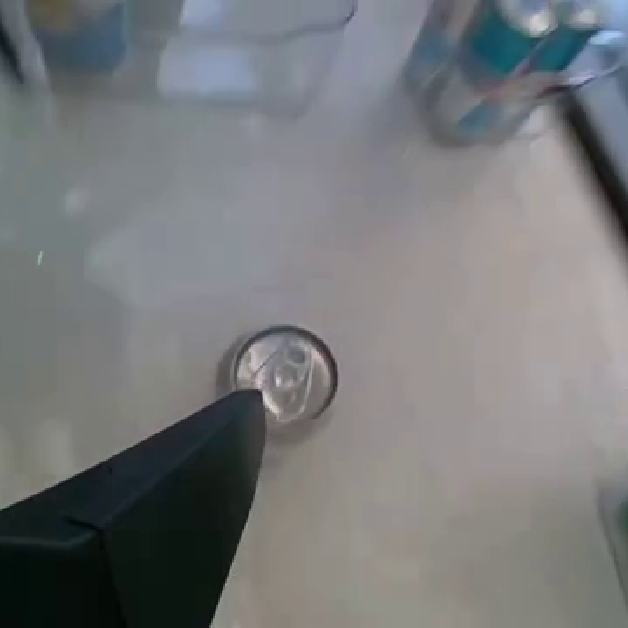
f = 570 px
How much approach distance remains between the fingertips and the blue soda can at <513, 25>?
Around 37.1 cm forward.
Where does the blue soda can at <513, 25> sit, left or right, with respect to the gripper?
That's right.
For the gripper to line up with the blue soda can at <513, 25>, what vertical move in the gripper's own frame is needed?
Nudge it 11.0 cm up.
